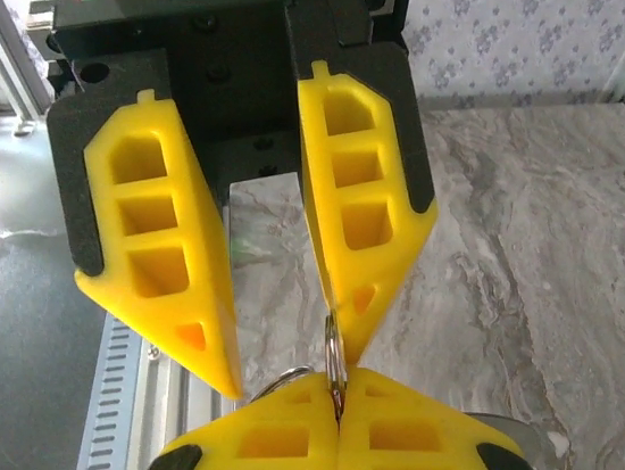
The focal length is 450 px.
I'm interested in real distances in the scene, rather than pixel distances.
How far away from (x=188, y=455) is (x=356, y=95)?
0.077 meters

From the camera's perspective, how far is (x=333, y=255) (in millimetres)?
92

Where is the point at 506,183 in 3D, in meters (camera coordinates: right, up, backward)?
(0.278, 0.073, -0.621)

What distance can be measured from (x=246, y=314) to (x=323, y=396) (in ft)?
1.339

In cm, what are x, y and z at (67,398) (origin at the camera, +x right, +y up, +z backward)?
(-22.6, -15.1, -42.1)

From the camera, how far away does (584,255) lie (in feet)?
1.771

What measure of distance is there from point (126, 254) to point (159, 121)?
0.096 ft

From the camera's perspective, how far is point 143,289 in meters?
0.094

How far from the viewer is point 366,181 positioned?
0.104 m

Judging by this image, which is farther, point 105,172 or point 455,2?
point 455,2

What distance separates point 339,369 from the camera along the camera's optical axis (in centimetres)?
8.6

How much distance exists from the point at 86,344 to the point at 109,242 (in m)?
0.424

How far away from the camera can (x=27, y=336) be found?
45.9 centimetres

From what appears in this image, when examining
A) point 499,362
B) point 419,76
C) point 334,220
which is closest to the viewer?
point 334,220

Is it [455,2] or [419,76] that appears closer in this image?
[455,2]

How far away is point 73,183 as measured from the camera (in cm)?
9.2

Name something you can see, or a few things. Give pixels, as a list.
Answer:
- keyring (334, 365)

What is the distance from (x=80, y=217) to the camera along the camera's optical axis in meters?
0.091
